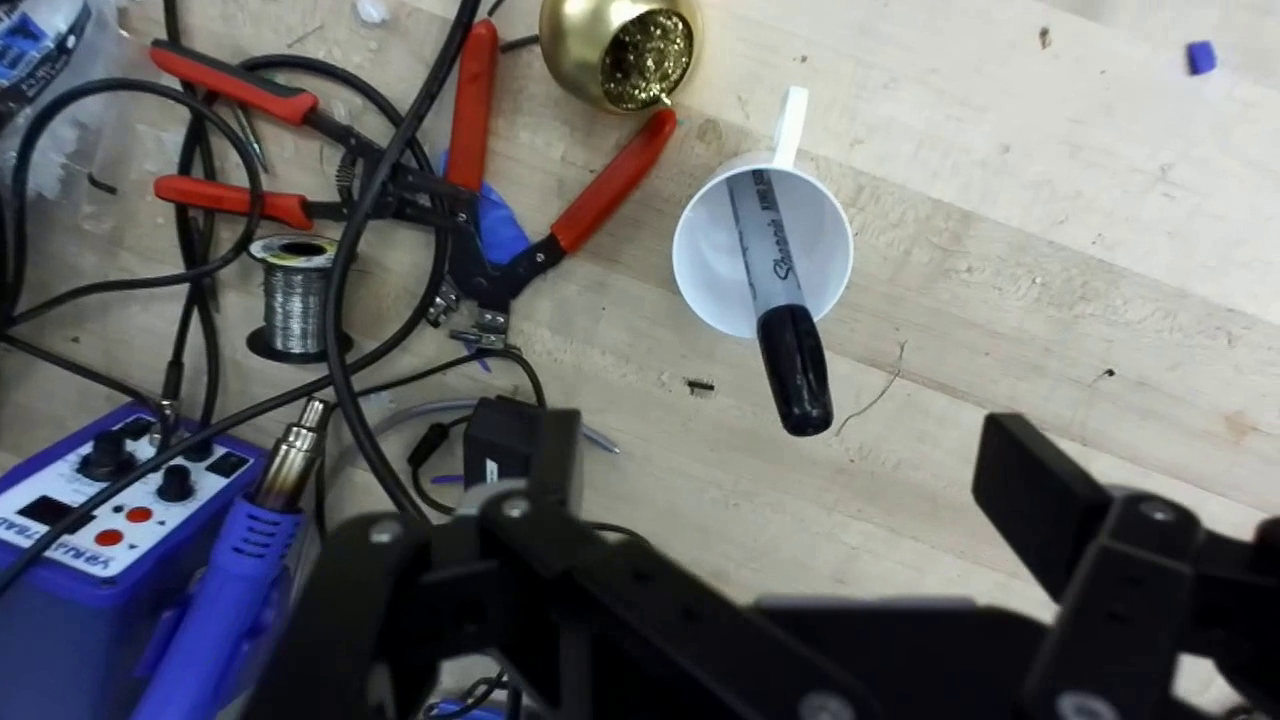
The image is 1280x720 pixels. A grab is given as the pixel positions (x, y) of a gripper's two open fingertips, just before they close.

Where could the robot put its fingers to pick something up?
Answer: [[645, 277], [853, 330]]

